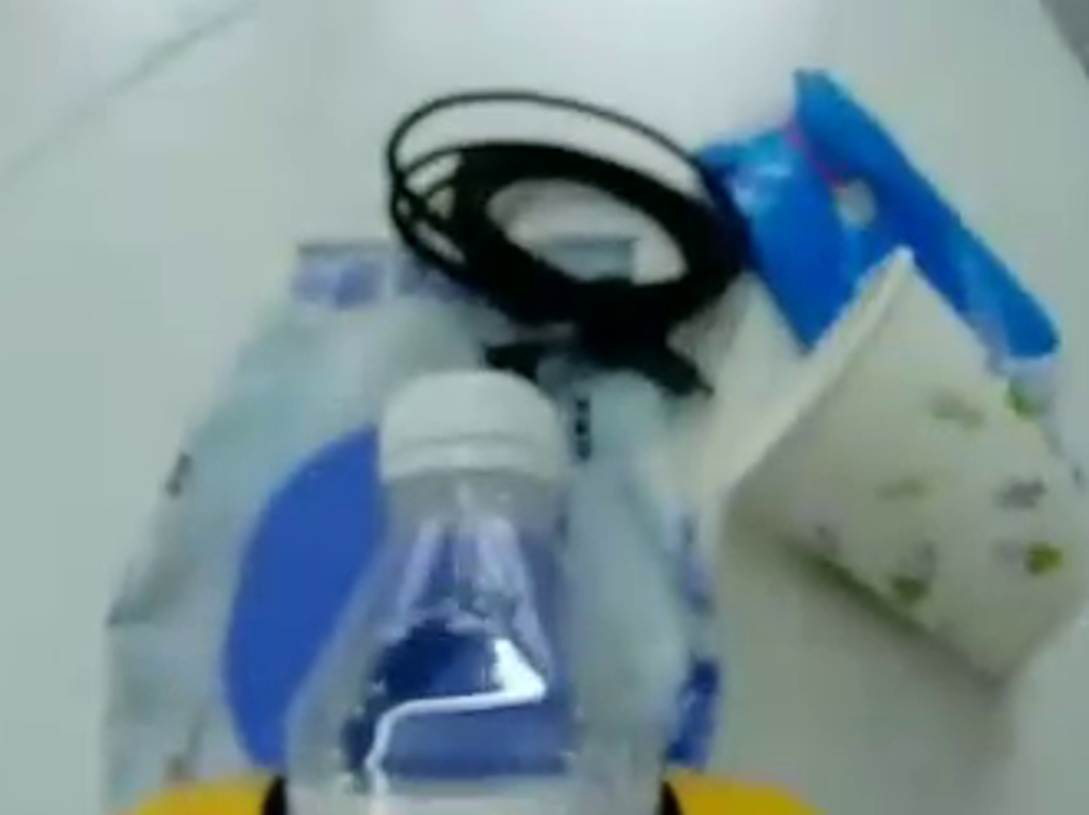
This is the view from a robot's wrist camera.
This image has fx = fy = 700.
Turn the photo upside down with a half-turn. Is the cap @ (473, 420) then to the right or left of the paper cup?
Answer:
right
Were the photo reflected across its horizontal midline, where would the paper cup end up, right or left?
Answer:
right
